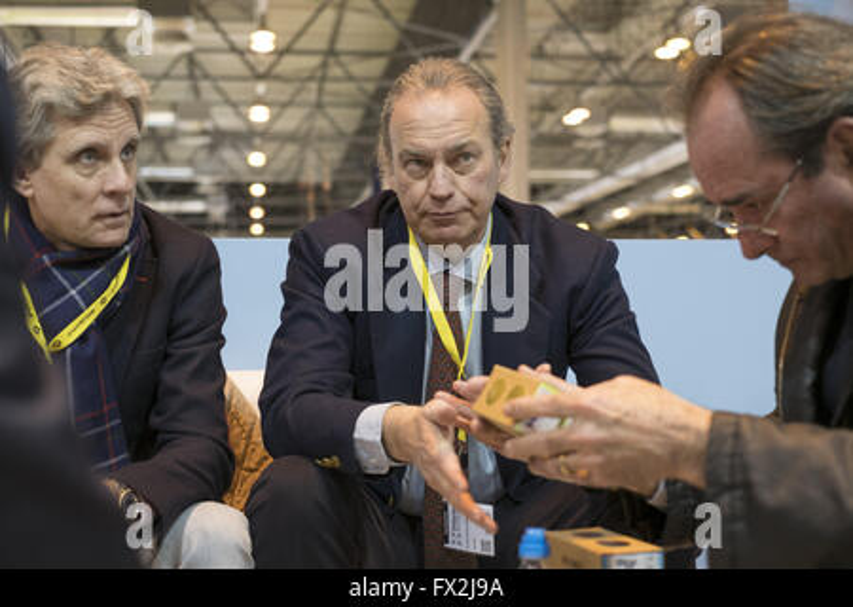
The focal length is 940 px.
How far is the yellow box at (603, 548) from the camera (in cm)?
131.6
